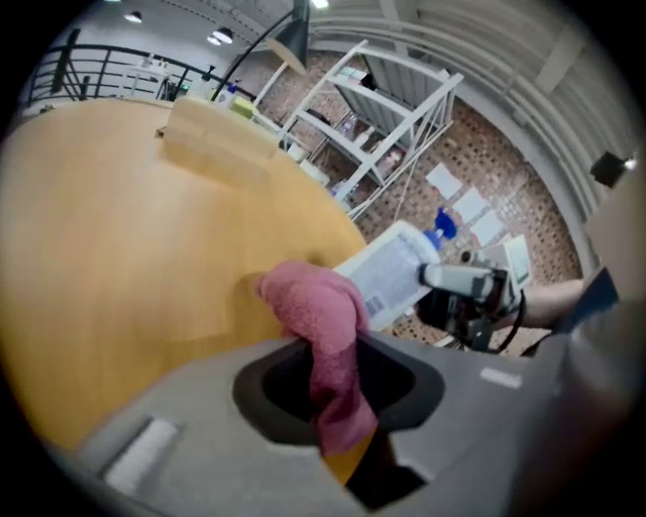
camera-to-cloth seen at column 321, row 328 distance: 93 mm
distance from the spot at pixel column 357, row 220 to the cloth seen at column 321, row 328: 1585 mm
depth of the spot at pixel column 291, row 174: 479 mm
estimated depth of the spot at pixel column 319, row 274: 116 mm
